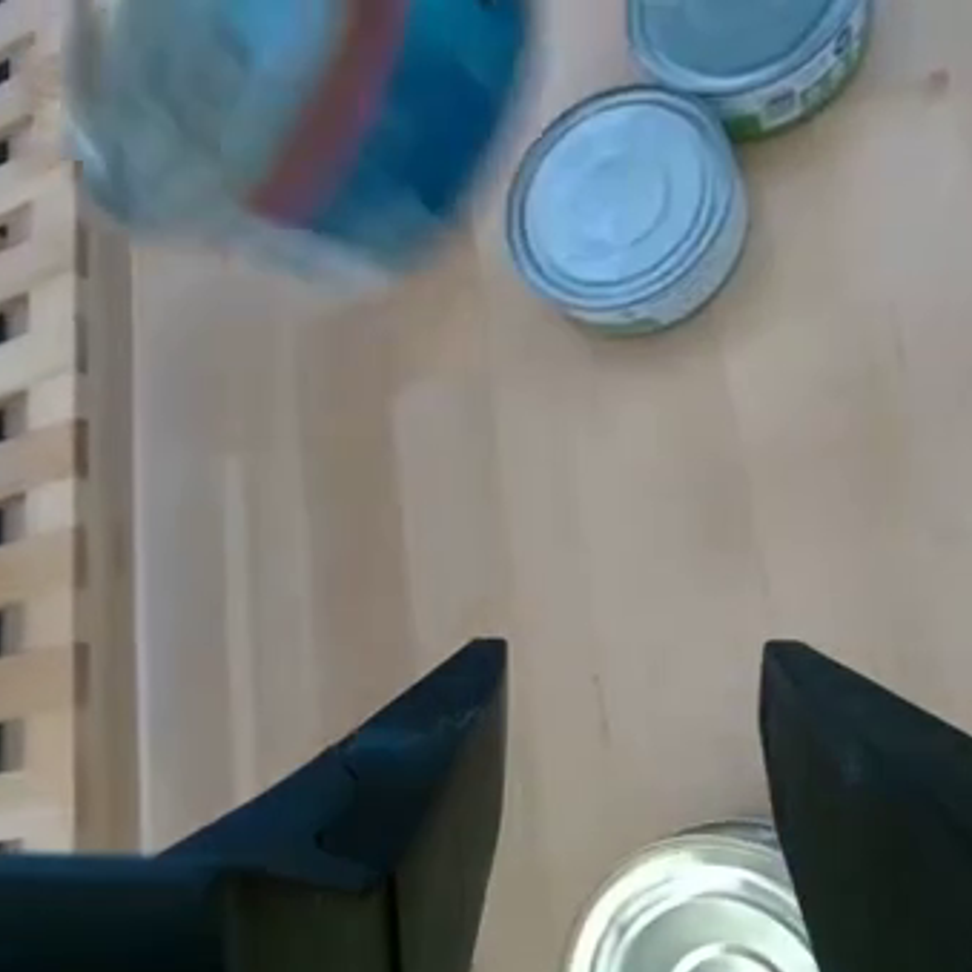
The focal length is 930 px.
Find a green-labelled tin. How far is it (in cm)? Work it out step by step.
Position in the image: (761, 55)
Opposite edges: (646, 70), (855, 70)
Size in the image = 855 - 646 = 209 px
Physical size ~ 7.3 cm
Distance = focal length * physical size / size in the image = 930 * 7.3 / 209 = 32.5 cm
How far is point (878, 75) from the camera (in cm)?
32.8
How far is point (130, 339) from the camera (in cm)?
24.4
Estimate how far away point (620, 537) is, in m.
0.337
